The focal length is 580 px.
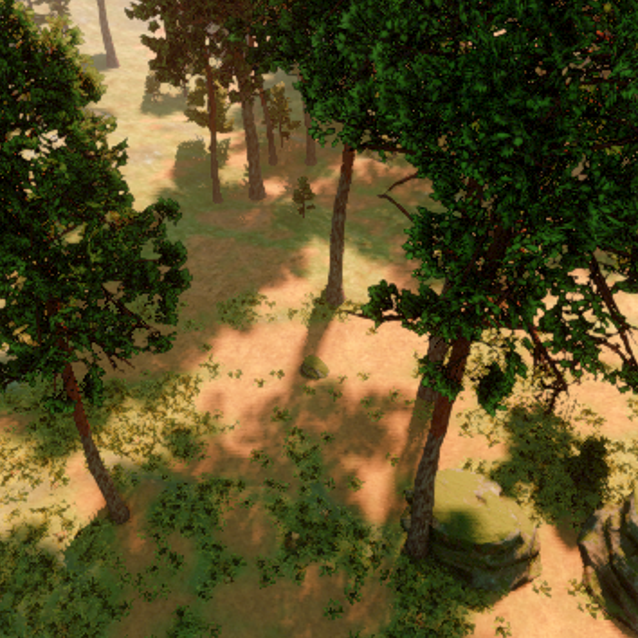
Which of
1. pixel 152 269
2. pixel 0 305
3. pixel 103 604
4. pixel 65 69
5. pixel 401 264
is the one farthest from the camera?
pixel 401 264

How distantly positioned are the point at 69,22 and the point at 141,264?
649cm

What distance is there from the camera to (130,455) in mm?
28822

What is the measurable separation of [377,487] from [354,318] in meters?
12.6

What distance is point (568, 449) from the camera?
3111cm

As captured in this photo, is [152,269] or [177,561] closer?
[152,269]

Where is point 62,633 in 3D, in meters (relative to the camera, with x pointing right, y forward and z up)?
(-10.53, 22.04, -12.84)

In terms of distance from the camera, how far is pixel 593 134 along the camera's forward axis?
14.9 m

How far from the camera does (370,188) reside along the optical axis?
53.0 m

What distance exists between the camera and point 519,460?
30.8 meters

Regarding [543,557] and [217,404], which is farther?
[217,404]

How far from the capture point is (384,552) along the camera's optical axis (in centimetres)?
2668

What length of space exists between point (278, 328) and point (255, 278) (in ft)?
17.5

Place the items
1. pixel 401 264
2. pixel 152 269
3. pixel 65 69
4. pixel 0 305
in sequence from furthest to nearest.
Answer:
pixel 401 264, pixel 0 305, pixel 152 269, pixel 65 69

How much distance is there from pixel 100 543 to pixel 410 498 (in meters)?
14.9

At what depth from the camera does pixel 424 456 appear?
23.2 metres

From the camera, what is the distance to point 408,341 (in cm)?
3747

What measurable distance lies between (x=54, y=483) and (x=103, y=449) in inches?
116

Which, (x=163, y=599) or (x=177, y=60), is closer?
(x=163, y=599)

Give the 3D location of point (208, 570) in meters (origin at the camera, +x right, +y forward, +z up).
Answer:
(-5.00, 24.73, -11.09)

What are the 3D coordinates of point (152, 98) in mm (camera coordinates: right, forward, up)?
(-19756, 65507, 25639)

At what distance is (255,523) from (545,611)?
12.6 m

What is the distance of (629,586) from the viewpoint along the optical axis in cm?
2482
